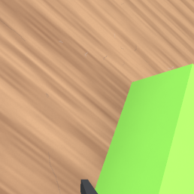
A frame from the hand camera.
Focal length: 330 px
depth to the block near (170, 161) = 19 centimeters
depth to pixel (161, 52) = 28 centimeters
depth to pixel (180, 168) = 19 centimeters
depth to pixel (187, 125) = 20 centimeters
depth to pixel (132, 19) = 27 centimeters
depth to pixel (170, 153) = 19 centimeters
